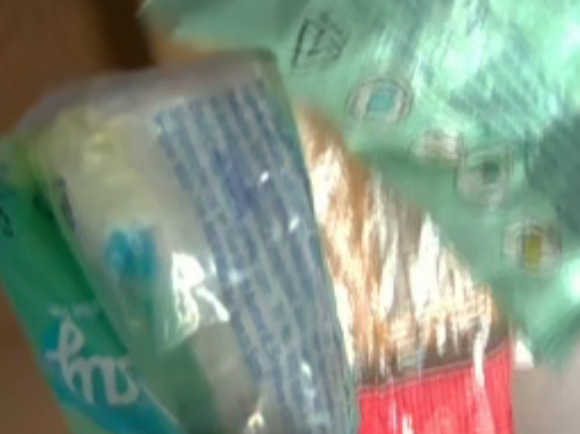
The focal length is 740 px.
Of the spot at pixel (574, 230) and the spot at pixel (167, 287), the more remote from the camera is the spot at pixel (574, 230).
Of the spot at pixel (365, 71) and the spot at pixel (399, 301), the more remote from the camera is the spot at pixel (399, 301).
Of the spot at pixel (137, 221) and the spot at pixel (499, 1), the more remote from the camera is the spot at pixel (499, 1).
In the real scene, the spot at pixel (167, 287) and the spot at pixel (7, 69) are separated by 13.5 centimetres, point to point.
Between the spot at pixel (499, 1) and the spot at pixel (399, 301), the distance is 8.5 centimetres.
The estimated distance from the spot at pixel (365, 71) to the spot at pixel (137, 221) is 7.9 centimetres.
